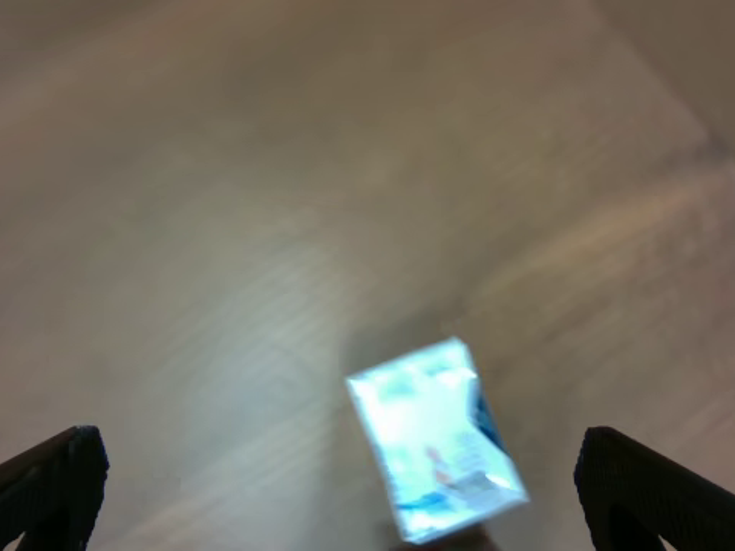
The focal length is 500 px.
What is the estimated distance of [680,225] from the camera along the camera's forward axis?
0.403m

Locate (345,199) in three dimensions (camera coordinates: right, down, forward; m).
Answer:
(-0.018, -0.060, 0.395)

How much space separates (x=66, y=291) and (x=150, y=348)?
8.2cm

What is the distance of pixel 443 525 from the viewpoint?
0.313m

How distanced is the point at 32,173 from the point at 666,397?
0.522 m

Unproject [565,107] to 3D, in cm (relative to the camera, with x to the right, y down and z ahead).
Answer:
(16.3, -13.8, 41.9)

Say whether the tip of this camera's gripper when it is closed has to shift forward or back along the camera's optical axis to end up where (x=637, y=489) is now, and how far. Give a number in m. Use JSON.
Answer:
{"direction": "back", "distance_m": 0.017}

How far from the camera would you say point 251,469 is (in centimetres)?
35.1

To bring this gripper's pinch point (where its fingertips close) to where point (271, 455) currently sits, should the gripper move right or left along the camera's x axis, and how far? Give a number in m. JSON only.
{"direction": "left", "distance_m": 0.063}

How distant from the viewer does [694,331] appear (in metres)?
0.386

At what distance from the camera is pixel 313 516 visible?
1.137 ft

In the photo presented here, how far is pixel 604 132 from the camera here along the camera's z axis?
0.416 m

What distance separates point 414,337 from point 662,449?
193 mm

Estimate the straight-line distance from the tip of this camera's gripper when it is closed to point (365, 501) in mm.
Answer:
285

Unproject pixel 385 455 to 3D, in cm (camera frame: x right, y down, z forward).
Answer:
(1.1, 11.5, 32.0)

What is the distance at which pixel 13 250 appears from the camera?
37.5cm

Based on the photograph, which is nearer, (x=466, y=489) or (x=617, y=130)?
(x=466, y=489)

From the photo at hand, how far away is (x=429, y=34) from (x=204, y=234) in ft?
0.841

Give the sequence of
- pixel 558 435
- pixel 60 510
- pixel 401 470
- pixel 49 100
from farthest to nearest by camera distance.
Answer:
pixel 49 100 → pixel 558 435 → pixel 401 470 → pixel 60 510

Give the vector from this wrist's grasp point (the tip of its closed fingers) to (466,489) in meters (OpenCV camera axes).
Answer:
(0.069, 0.101, 0.224)

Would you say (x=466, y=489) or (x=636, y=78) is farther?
(x=636, y=78)

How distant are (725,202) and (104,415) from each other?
504mm

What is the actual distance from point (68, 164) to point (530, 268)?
0.381 m

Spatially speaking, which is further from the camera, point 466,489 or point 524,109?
point 524,109

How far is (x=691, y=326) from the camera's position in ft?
1.267

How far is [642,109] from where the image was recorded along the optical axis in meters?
0.422

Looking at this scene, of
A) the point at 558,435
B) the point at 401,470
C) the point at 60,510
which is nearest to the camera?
the point at 60,510
